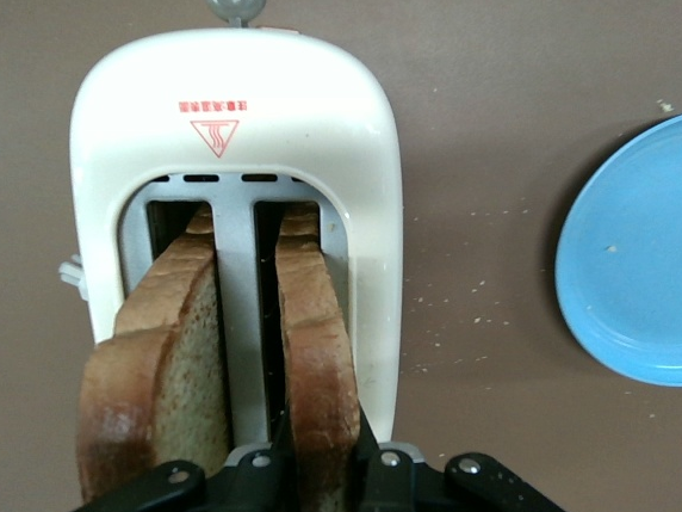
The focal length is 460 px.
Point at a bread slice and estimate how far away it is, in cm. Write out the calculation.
Pixel: (321, 386)
Endpoints: (286, 370), (352, 363)
Span in the image = sqrt((352 - 286)^2 + (370 - 363)^2) = 66 px
Real span: about 1.8 cm
Distance from the camera = focal length * real span / span in the image = 460 * 1.8 / 66 = 12.5 cm
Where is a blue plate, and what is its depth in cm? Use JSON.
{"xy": [644, 260], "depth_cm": 33.2}
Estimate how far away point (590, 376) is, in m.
0.367
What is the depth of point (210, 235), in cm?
19.1
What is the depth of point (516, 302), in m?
0.351
